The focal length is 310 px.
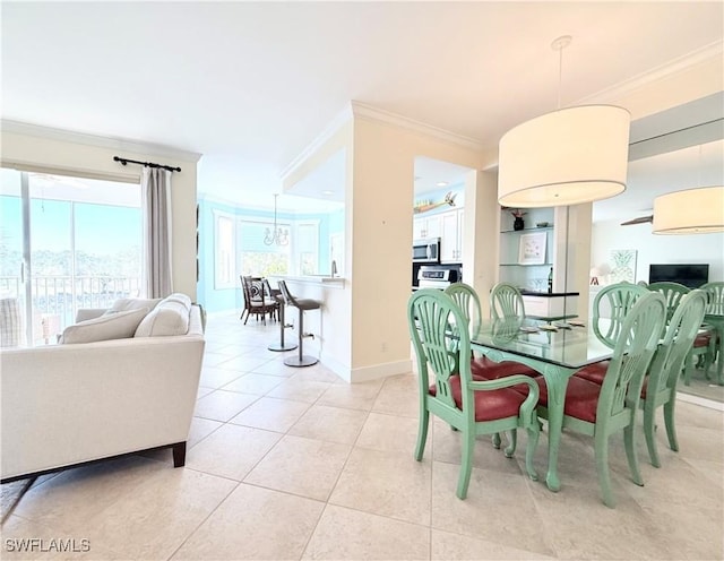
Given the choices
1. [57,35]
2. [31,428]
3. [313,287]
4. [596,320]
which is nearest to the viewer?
[31,428]

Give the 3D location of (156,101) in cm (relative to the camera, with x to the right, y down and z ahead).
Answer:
(-192, -168, 288)

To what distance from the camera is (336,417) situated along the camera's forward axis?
2.38 metres

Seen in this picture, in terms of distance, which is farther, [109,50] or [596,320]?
[596,320]

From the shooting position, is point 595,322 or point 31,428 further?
point 595,322

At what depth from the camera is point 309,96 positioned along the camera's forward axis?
2.78 meters

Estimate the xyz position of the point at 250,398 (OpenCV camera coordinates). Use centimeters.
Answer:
(-98, 104, 271)

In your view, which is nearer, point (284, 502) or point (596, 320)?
point (284, 502)

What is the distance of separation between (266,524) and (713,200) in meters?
3.45

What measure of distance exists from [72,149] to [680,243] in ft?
20.7

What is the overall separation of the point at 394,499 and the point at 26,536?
62.4 inches

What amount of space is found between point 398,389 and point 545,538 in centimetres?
168

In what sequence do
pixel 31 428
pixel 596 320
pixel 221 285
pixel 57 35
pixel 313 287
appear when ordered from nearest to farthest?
pixel 31 428
pixel 57 35
pixel 596 320
pixel 313 287
pixel 221 285

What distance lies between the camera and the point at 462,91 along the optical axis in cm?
267

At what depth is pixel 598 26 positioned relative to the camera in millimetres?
1933

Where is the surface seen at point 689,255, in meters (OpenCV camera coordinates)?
(2.73, -0.21, 2.57)

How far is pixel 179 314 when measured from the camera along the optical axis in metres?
1.82

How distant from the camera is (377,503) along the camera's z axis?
1.50 meters

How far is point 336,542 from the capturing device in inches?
50.8

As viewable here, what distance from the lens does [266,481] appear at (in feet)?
5.45

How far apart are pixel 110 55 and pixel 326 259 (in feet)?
21.1

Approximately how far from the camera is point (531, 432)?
5.42ft

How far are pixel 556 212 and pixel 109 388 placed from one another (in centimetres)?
433
